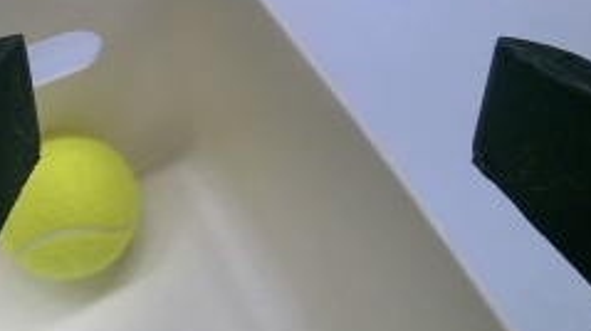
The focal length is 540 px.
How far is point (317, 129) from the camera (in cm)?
17.8
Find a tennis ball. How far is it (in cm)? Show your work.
Position in the image: (70, 226)
Edges: (47, 277), (107, 146)
Apparent size = √((107 - 47)² + (277 - 146)²) = 144 px
True size ≈ 6.3 cm
Depth = focal length · true size / apparent size = 540 · 6.3 / 144 = 23.6 cm
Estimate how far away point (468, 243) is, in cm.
28.7
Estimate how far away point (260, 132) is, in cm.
22.2
